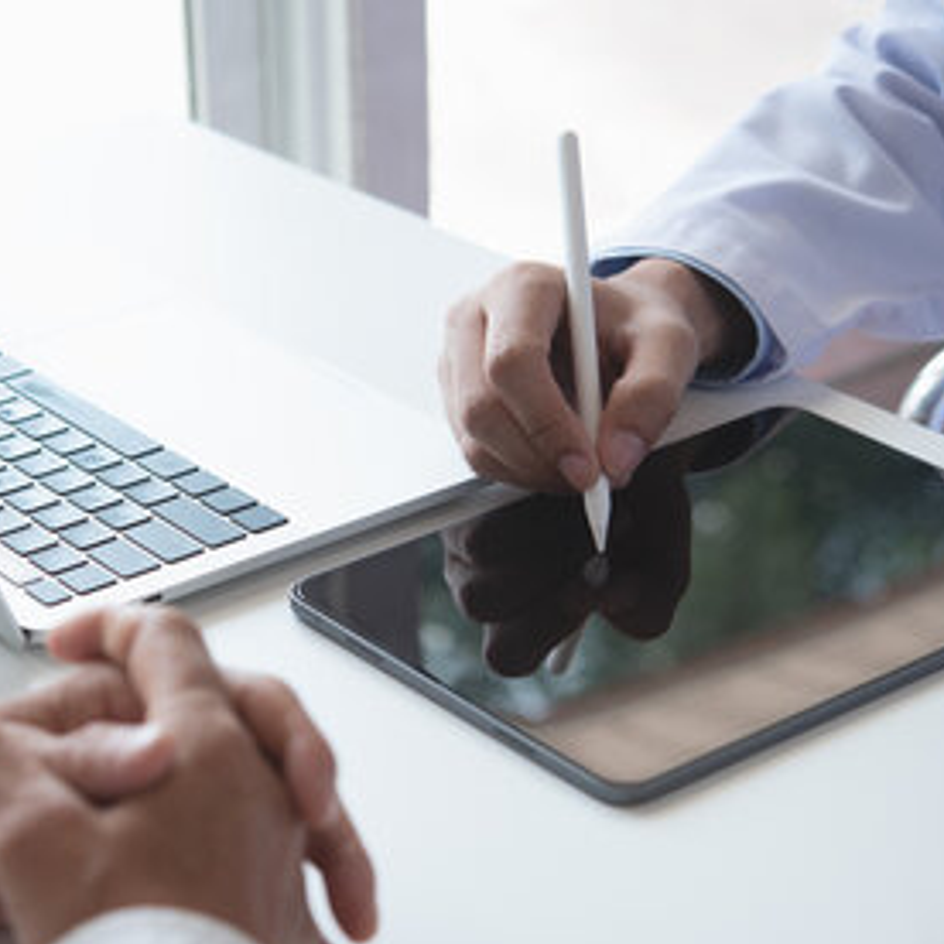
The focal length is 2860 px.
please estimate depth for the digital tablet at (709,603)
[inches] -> 41.9 inches
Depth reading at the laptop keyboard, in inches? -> 46.1 inches
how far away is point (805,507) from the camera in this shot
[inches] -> 44.7 inches
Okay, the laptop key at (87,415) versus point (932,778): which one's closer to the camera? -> Point (932,778)
